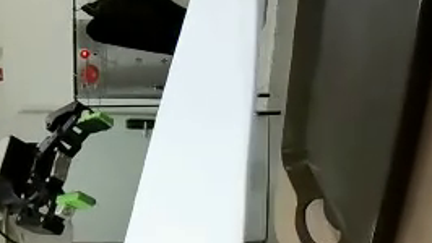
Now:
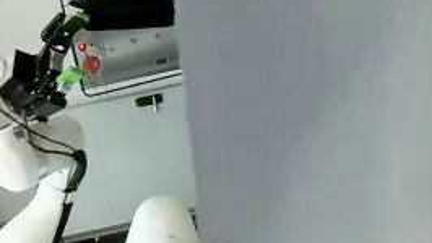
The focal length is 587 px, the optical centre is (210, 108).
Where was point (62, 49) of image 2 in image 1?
[70, 148]
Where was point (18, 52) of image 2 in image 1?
[13, 139]
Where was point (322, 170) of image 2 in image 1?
out of view
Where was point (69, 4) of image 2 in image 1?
[81, 8]
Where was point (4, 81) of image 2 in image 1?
out of view
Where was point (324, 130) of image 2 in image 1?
out of view
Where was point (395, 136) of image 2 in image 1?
out of view
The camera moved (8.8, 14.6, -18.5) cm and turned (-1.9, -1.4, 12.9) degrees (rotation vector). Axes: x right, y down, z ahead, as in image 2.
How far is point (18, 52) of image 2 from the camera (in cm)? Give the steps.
In image 1: (13, 139)
Lens distortion: too large to triangulate
Depth ≈ 82.8 cm
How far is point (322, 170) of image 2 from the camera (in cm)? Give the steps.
In image 1: out of view, so can't triangulate
Depth ≈ 16.4 cm
